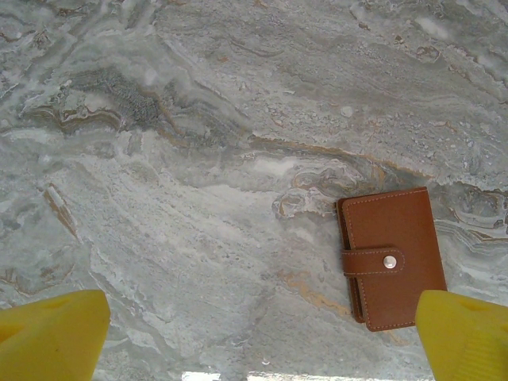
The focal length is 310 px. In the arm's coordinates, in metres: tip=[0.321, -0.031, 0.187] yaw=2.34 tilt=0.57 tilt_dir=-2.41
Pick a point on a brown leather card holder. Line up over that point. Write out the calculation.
Brown leather card holder: at (390, 253)
Where the gripper would land: (257, 258)
Error right in the picture: about 0.102 m
Error up in the picture: about 0.005 m
Picture right, in the arm's axes = (cos(yaw), sin(yaw)) = (cos(2.34), sin(2.34)) = (-0.696, 0.718)
Picture up, in the arm's axes = (-sin(yaw), cos(yaw)) = (-0.718, -0.696)
Move = error right * picture right + error up * picture up = 0.102 * (-0.696, 0.718) + 0.005 * (-0.718, -0.696) = (-0.075, 0.070) m
Target = tip + move = (0.321, -0.031) + (-0.075, 0.070) = (0.246, 0.039) m
Distance to move = sqrt((-0.075)^2 + 0.070^2) = 0.103 m
Lined up to begin with (within 0.02 m)? 0.103 >= 0.02, so no
